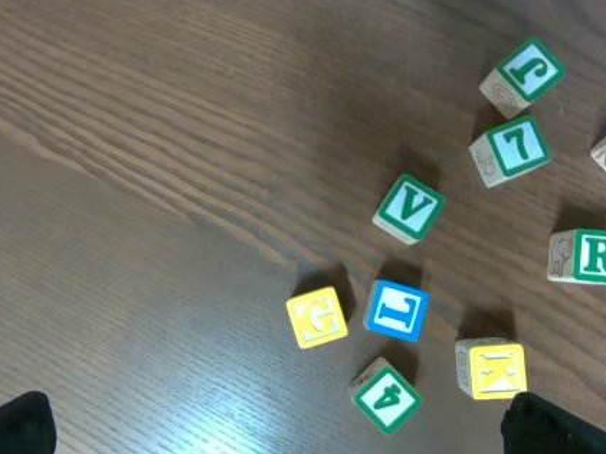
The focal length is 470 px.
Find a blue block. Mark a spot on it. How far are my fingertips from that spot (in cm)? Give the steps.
Where the fingertips would meet: pixel (269, 421), depth ~ 9.5 cm
Blue block: pixel (396, 304), depth ~ 27.2 cm
Ahead = object depth - fingertip depth = 27.2 - 9.5 = 17.7 cm
Right of the fingertips ~ 7.2 cm
Down from the fingertips ~ -0.5 cm
Straight-line distance = sqrt(ahead**2 + right**2 + down**2) = sqrt(17.7**2 + 7.2**2 + (-0.5)**2) = 19.1 cm
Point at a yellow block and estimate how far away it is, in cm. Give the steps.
Position in the image: (314, 307)
Edges: (309, 292), (324, 342)
Span in pixels = sqrt((324 - 309)**2 + (342 - 292)**2) = 52 px
Physical span ~ 3.0 cm
Depth = focal length * physical span / span in pixels = 470 * 3.0 / 52 = 27.1 cm
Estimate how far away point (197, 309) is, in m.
0.313
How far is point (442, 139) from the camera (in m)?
0.304
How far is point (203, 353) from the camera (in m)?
0.311
